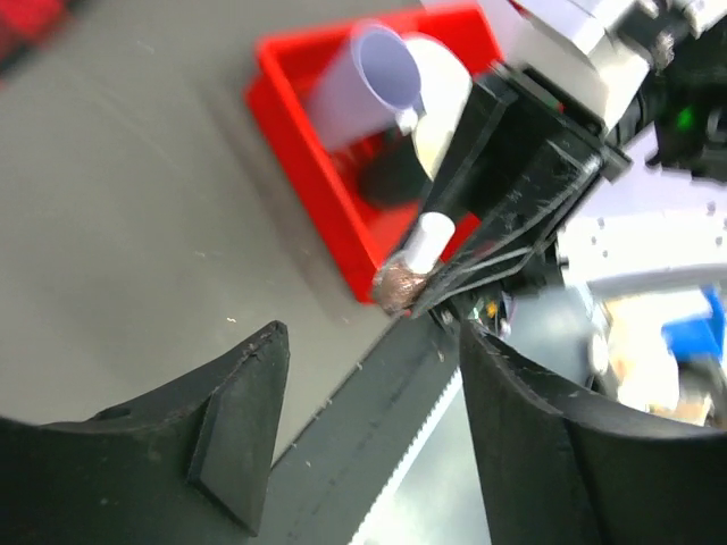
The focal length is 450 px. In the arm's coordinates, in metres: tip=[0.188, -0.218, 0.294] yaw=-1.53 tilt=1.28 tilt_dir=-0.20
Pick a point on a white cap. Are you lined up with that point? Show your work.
White cap: at (433, 233)
Where the gripper would land, going straight down: (160, 381)
Error right in the picture ≈ 0.051 m
Error up in the picture ≈ 0.056 m
Picture right, in the arm's axes = (cos(yaw), sin(yaw)) = (cos(-1.53), sin(-1.53)) = (0.041, -0.999)
Picture up, in the arm's axes = (-sin(yaw), cos(yaw)) = (0.999, 0.041)
Move = error right × picture right + error up × picture up = 0.051 × (0.041, -0.999) + 0.056 × (0.999, 0.041) = (0.058, -0.049) m
New position = tip + move = (0.188, -0.218) + (0.058, -0.049) = (0.246, -0.267) m
Distance to move = √(0.058² + (-0.049)²) = 0.076 m
Lined up (within 0.02 m)? 0.076 ≥ 0.02, so no
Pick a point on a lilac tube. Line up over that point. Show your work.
Lilac tube: at (361, 108)
Where the gripper would land, going straight down: (160, 381)
Error right in the picture ≈ 0.113 m
Error up in the picture ≈ 0.248 m
Picture right, in the arm's axes = (cos(yaw), sin(yaw)) = (cos(-1.53), sin(-1.53)) = (0.041, -0.999)
Picture up, in the arm's axes = (-sin(yaw), cos(yaw)) = (0.999, 0.041)
Move = error right × picture right + error up × picture up = 0.113 × (0.041, -0.999) + 0.248 × (0.999, 0.041) = (0.252, -0.103) m
New position = tip + move = (0.188, -0.218) + (0.252, -0.103) = (0.440, -0.321) m
Distance to move = √(0.252² + (-0.103)²) = 0.272 m
Lined up already (within 0.02 m)? 0.272 ≥ 0.02, so no
